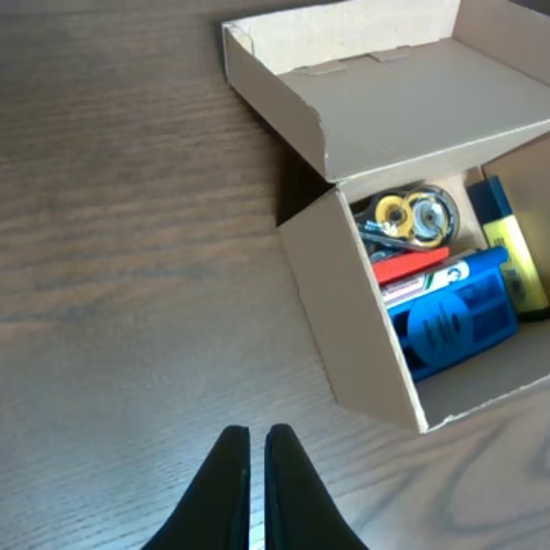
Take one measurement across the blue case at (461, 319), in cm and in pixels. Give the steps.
Actual span ≈ 5.2 cm
Edge pixels: (447, 287), (477, 352)
Span in pixels = √((477 - 447)² + (352 - 287)²) = 72 px
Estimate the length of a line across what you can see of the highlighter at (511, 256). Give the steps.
Actual span ≈ 11.4 cm
Edge pixels: (482, 182), (537, 319)
Span in pixels = √((537 - 482)² + (319 - 182)²) = 148 px
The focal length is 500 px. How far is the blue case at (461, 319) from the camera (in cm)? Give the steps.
Depth = focal length × actual span / span in pixels = 500 × 5.2 / 72 = 36.1 cm
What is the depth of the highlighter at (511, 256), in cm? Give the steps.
Depth = focal length × actual span / span in pixels = 500 × 11.4 / 148 = 38.5 cm
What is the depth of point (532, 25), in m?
0.33
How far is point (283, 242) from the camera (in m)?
0.34
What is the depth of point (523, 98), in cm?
32.1
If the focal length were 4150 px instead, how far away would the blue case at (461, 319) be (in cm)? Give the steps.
Depth = focal length × actual span / span in pixels = 4150 × 5.2 / 72 = 299.7 cm
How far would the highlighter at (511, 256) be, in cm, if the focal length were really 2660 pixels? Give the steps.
Depth = focal length × actual span / span in pixels = 2660 × 11.4 / 148 = 204.9 cm
